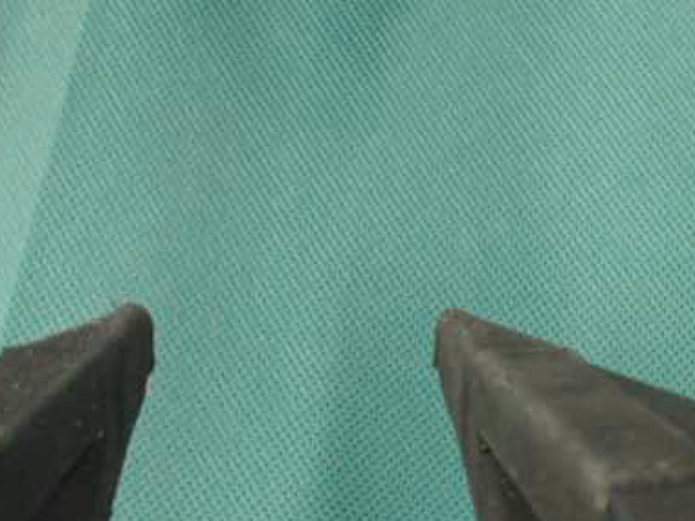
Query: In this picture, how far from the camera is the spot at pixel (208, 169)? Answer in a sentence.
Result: I'd estimate 8.8 inches.
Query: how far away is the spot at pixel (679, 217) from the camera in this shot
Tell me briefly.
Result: Looks like 9.0 inches.
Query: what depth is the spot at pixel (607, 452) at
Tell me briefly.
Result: 3.8 inches.
